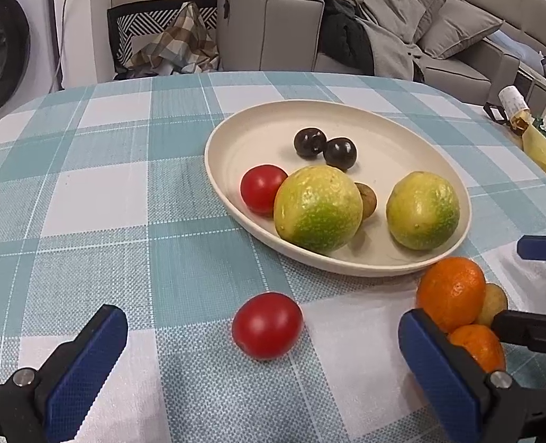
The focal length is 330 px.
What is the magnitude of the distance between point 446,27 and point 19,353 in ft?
5.461

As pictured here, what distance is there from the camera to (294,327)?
0.434ft

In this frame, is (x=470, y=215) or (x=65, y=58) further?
(x=65, y=58)

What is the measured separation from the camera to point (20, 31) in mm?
628

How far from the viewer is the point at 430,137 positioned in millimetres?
337

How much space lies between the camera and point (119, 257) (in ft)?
0.564

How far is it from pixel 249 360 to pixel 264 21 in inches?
34.87

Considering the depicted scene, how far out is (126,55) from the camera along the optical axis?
1.284 meters

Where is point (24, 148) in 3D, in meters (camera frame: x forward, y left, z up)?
(0.238, 0.237, 0.069)

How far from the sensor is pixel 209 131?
0.923 ft

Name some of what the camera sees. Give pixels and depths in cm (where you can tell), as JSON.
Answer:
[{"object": "loose red tomato", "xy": [267, 324], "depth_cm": 12.9}, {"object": "cream oval plate", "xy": [228, 131], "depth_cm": 24.3}, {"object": "small brown fruit", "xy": [365, 199]}, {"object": "laundry basket", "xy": [165, 35], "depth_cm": 122.5}]

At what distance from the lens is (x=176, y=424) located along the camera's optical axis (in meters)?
0.113

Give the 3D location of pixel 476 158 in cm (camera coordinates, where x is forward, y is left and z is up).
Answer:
(31.9, -23.6, 7.1)

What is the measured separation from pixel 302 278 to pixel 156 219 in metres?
0.098

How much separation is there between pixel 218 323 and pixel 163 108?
245 millimetres

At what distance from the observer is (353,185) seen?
166 millimetres

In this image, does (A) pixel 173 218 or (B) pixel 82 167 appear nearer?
(A) pixel 173 218

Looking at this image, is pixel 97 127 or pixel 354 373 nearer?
pixel 354 373
